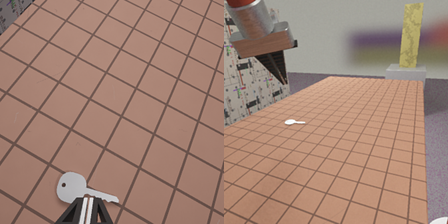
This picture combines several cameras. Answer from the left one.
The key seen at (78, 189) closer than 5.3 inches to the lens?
No
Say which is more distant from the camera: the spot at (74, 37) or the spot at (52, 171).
The spot at (74, 37)
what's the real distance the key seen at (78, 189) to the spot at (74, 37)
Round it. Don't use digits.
Seven inches
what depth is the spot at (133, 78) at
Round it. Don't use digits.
Twelve inches
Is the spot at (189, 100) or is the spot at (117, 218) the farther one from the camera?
The spot at (189, 100)
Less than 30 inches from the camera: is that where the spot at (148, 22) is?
Yes
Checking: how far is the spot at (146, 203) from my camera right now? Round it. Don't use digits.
Ten inches
